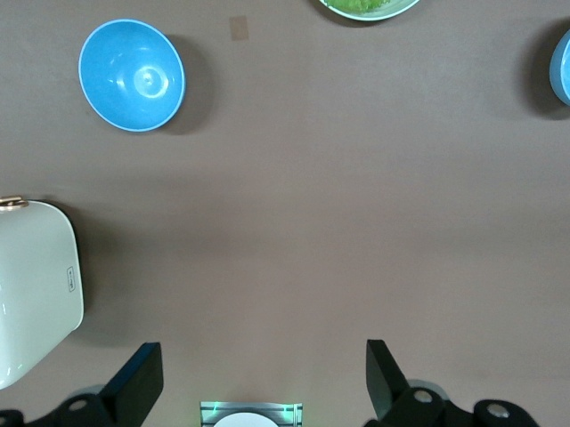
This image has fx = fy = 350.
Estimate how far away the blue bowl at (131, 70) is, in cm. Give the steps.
Real size ~ 13.5 cm
Edge pixels: (86, 97), (176, 52)
Apparent size = sqrt((176 - 86)**2 + (97 - 52)**2) = 101 px
Depth = focal length * real size / apparent size = 350 * 13.5 / 101 = 46.8 cm
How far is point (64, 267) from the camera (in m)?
0.521
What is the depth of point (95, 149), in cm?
52.9
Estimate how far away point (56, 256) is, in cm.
50.4
